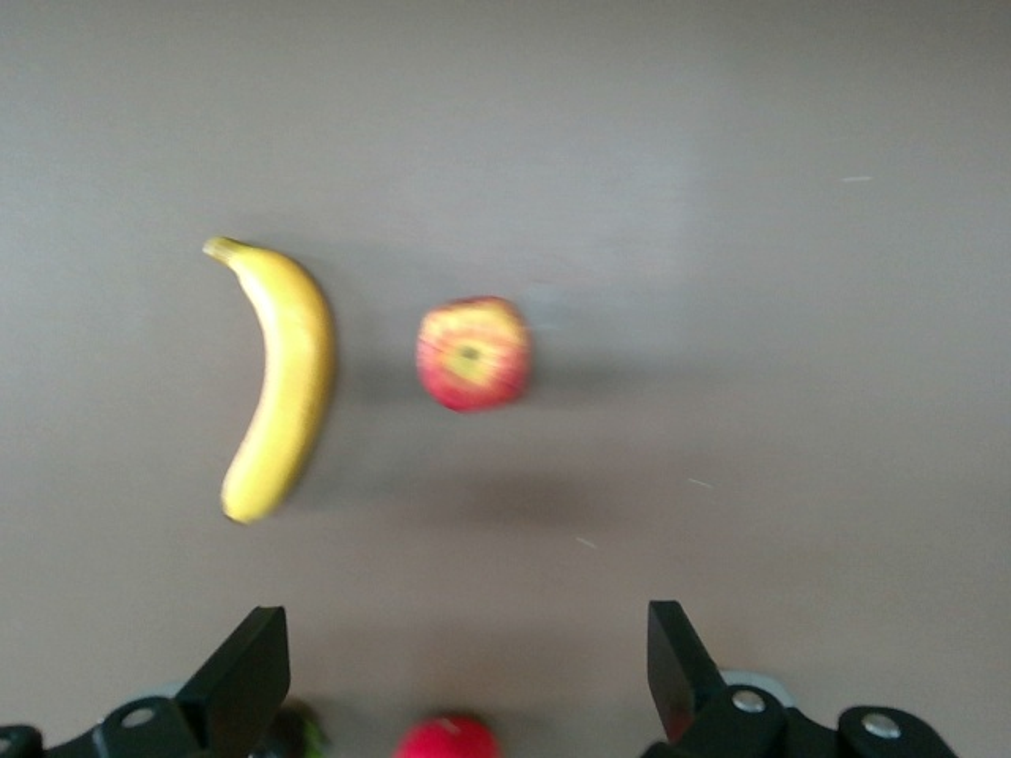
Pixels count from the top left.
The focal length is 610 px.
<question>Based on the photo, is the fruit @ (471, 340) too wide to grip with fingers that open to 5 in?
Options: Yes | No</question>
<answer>No</answer>
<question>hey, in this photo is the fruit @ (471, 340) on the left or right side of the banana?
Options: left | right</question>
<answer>right</answer>
